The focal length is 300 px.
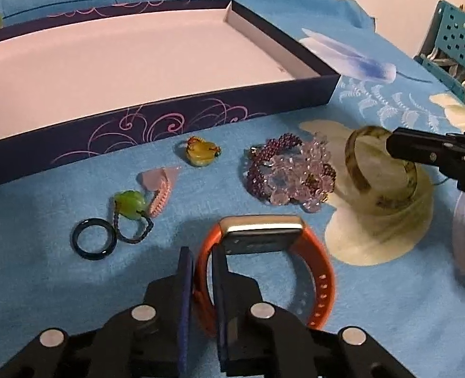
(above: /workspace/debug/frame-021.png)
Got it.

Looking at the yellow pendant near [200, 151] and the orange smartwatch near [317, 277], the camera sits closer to the orange smartwatch.
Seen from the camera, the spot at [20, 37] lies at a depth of 21.1 cm.
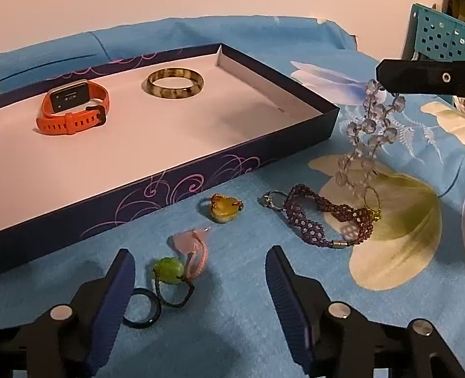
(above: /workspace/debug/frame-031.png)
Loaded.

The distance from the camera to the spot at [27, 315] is 11.7 cm.
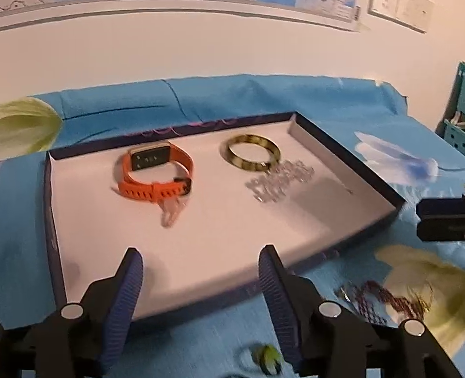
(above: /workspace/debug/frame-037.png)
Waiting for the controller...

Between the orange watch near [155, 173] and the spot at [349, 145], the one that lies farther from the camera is the spot at [349, 145].
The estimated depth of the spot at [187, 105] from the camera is 37.4 cm.
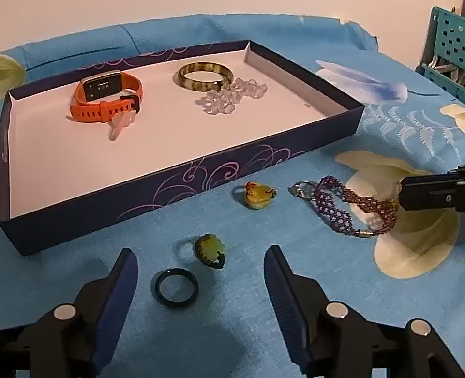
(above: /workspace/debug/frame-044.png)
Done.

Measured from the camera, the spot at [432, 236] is 19.0 cm away.
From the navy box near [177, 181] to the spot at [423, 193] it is 17.0 cm.
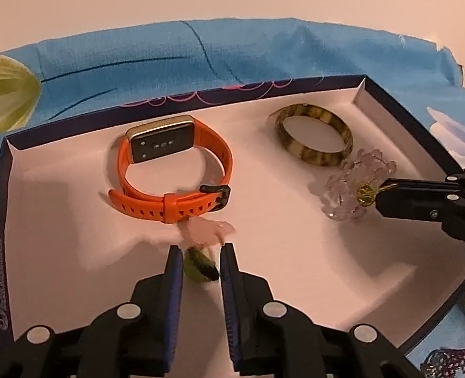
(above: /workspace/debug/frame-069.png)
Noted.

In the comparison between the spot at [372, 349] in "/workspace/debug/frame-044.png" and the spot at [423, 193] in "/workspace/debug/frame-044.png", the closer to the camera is the spot at [372, 349] in "/workspace/debug/frame-044.png".
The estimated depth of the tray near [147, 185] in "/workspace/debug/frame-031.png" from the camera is 16.2 cm.
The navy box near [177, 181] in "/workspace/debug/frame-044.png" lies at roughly 17.4 cm from the camera.
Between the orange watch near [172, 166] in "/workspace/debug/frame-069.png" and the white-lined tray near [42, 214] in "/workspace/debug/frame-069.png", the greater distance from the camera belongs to the orange watch.
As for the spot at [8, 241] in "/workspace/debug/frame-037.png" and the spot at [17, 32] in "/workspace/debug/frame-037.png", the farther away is the spot at [17, 32] in "/workspace/debug/frame-037.png".
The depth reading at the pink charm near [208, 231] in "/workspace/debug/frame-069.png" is 15.0 cm.
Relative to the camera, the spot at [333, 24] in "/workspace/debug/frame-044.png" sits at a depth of 51.3 cm.
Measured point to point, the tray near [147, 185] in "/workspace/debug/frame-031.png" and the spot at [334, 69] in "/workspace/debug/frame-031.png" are 37.6 cm apart.
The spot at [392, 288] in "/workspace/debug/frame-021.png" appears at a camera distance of 15.2 cm.
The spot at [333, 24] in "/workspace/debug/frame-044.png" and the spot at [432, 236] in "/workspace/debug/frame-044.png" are 49.1 cm apart.
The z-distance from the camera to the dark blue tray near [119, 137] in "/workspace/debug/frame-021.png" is 16.2 cm.
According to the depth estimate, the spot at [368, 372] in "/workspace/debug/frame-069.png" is 5.7 cm from the camera.
